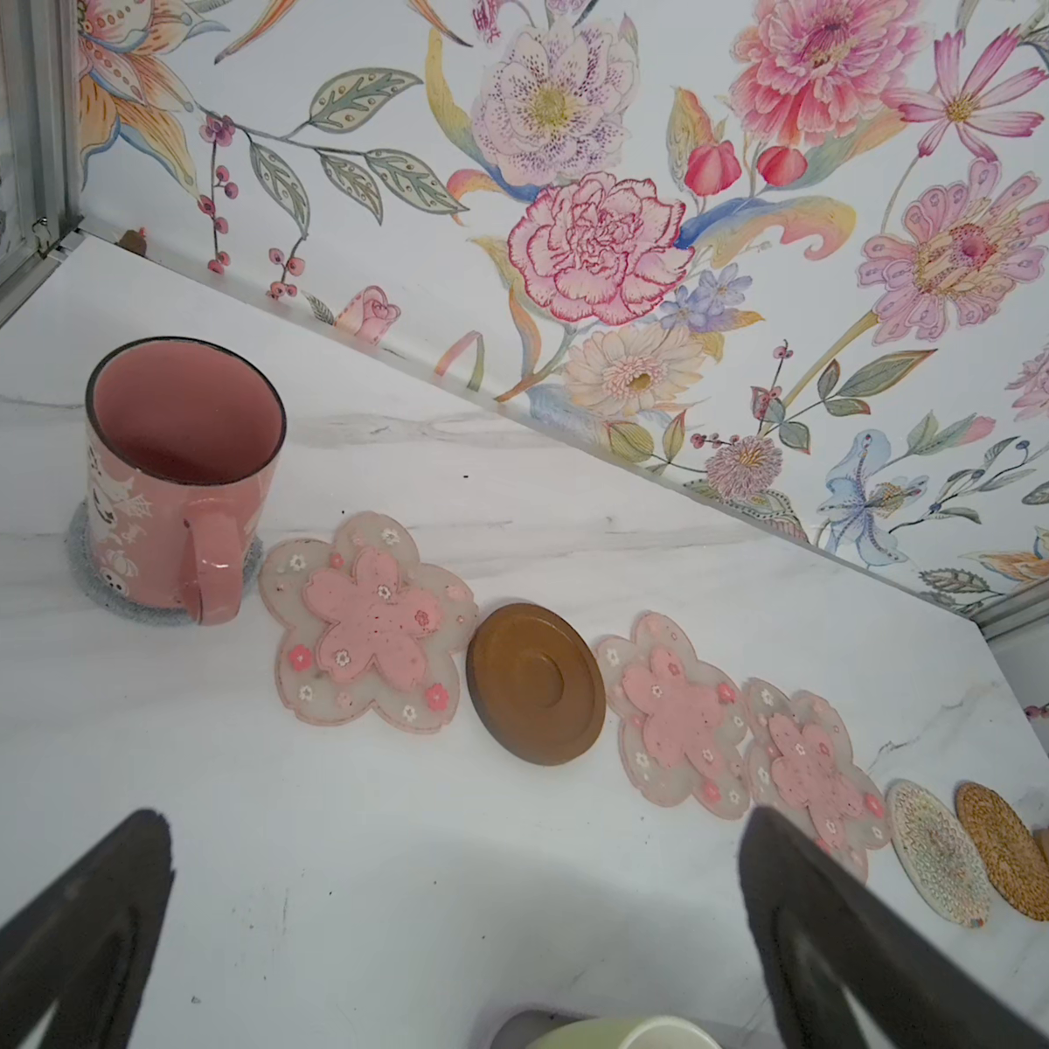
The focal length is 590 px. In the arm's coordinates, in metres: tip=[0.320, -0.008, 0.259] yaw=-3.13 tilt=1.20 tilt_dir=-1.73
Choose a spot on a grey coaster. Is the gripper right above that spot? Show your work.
Grey coaster: at (89, 587)
Spot straight below the gripper: (228, 978)
Offset right in the image ≈ -0.116 m
Offset up in the image ≈ 0.164 m
Image right, in the arm's axes = (cos(yaw), sin(yaw)) = (cos(-3.13), sin(-3.13)) = (-1.000, -0.012)
Image up, in the arm's axes = (-sin(yaw), cos(yaw)) = (0.012, -1.000)
Move = offset right × image right + offset up × image up = -0.116 × (-1.000, -0.012) + 0.164 × (0.012, -1.000) = (0.118, -0.163) m
New position = tip + move = (0.320, -0.008) + (0.118, -0.163) = (0.438, -0.171) m
Distance to move = √(0.118² + (-0.163)²) = 0.201 m
Lined up (within 0.02 m)? 0.201 ≥ 0.02, so no
